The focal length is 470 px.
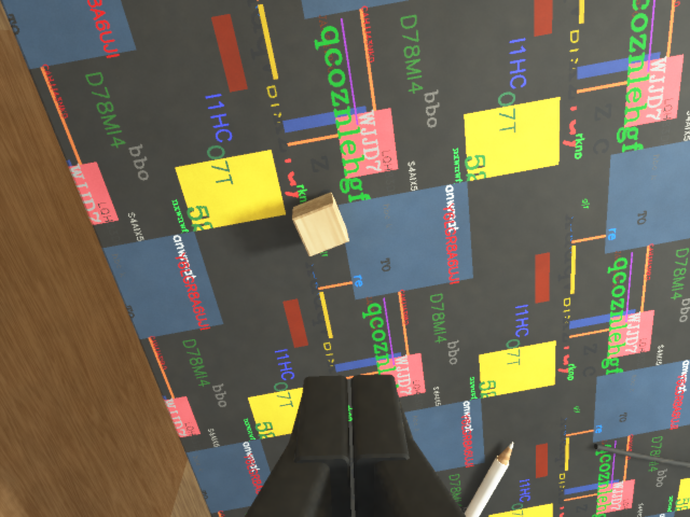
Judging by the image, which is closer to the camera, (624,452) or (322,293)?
(322,293)

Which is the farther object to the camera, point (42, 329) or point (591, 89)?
point (42, 329)

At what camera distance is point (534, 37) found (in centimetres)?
25.1

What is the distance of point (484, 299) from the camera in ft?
1.03

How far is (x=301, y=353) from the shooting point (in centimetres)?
31.9

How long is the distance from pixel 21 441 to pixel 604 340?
2.398ft

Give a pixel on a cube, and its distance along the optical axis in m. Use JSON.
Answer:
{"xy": [319, 224], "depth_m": 0.258}

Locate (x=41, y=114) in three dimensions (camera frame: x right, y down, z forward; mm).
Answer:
(-541, -257, 835)

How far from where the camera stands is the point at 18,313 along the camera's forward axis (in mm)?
687

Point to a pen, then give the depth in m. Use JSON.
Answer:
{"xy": [490, 483], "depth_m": 0.368}

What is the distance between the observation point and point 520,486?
0.39 meters

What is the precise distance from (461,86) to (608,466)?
33.1 cm

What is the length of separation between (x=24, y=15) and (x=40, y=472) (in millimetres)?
675

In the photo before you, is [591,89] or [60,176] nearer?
[591,89]

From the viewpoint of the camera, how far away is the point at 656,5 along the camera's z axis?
0.25 m

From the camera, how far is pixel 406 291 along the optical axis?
1.003 feet

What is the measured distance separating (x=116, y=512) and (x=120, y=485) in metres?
0.04

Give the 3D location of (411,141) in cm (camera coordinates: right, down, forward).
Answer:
(3.8, -6.7, 26.8)

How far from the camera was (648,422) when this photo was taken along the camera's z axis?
36.8 cm
